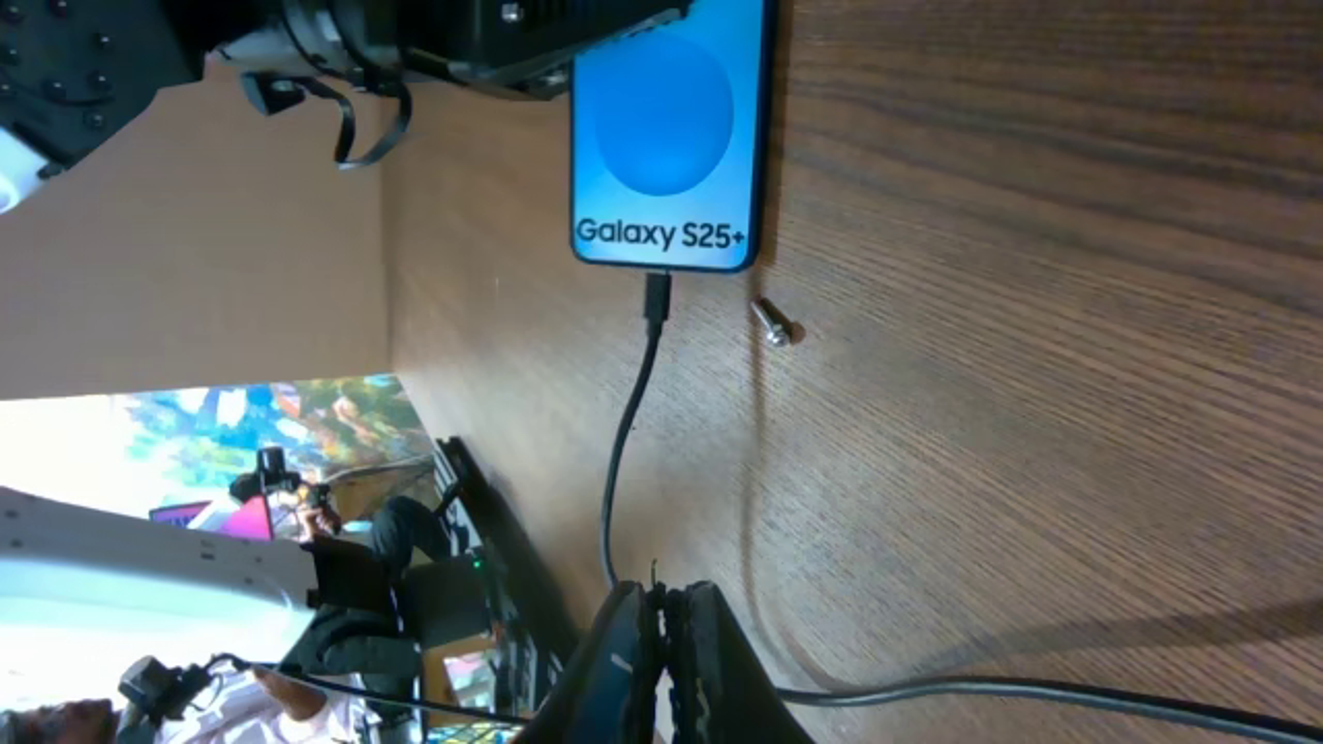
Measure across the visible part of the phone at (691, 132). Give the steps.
Actual size ≈ 7.4 cm
Edge pixels: (571, 126), (765, 137)
Apparent size = sqrt((765 - 571)^2 + (137 - 126)^2) = 194 px
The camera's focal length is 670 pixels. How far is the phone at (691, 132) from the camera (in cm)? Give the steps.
Depth = focal length * actual size / apparent size = 670 * 7.4 / 194 = 25.6 cm
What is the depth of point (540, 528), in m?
0.487
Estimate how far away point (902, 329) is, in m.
0.198
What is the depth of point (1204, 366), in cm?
13.5
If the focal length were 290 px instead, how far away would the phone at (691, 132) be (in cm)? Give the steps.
Depth = focal length * actual size / apparent size = 290 * 7.4 / 194 = 11.1 cm
